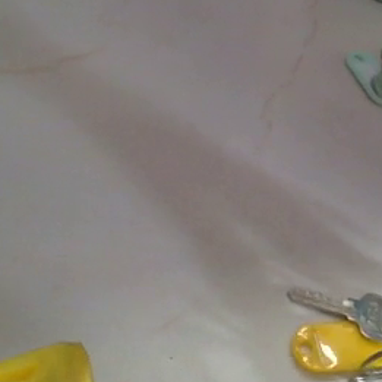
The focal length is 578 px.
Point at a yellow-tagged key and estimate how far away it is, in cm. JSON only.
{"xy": [335, 350], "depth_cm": 24.7}
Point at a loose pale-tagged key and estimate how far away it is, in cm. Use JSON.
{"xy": [379, 76], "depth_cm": 36.3}
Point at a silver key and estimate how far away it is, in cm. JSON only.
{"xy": [359, 309], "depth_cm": 26.3}
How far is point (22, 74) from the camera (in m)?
0.31
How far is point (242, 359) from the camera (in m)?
0.24
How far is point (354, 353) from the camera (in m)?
0.25
